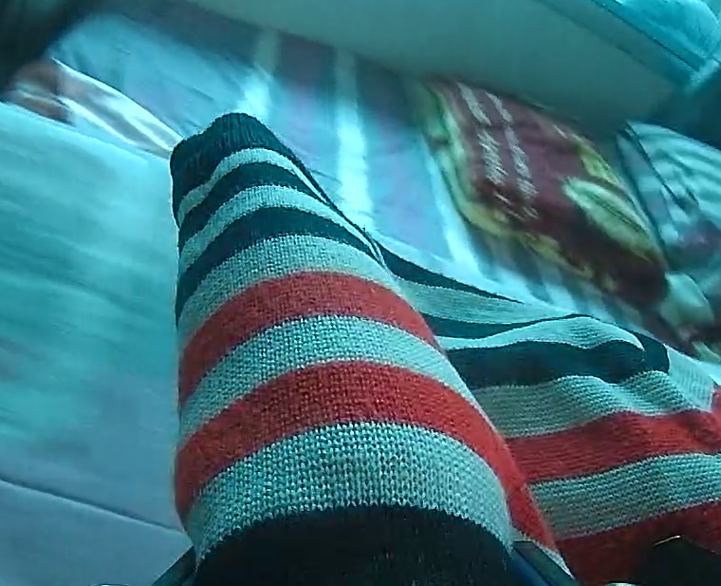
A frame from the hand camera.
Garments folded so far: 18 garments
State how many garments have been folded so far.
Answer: 18 garments
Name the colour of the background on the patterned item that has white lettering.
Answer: Dark red
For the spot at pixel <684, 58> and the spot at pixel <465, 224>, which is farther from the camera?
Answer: spot at pixel <684, 58>
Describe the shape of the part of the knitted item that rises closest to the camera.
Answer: It is a long, tube-like shape that narrows towards its far end.
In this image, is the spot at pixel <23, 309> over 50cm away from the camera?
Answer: No
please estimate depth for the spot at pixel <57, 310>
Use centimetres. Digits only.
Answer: 32.0
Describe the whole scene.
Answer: A knitted item with bands of contrasting colours fills the foreground, close to the camera. Behind it are pale and striped fabrics and a patterned item with lettering, all under a bluish-green tint.
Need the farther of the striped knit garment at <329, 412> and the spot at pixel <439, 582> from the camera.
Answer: striped knit garment at <329, 412>
